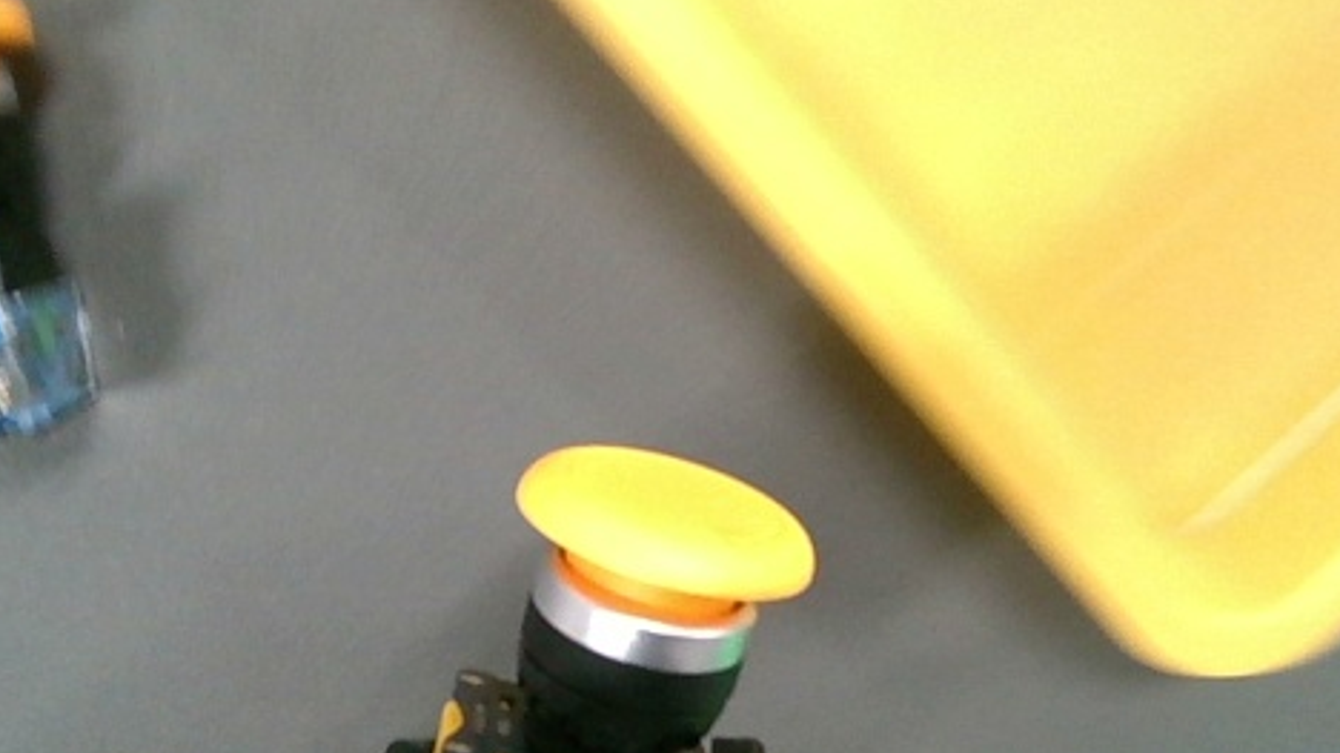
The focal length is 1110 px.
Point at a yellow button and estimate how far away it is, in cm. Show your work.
Position in the image: (657, 531)
Endpoints: (516, 490), (810, 577)
Size in pixels = √((810 − 516)² + (577 − 490)²) = 307 px
Actual size ≈ 3.9 cm
Distance = focal length × actual size ÷ size in pixels = 1110 × 3.9 ÷ 307 = 14.1 cm
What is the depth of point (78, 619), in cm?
23.9
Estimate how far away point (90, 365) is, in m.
0.22
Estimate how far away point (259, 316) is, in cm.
22.8
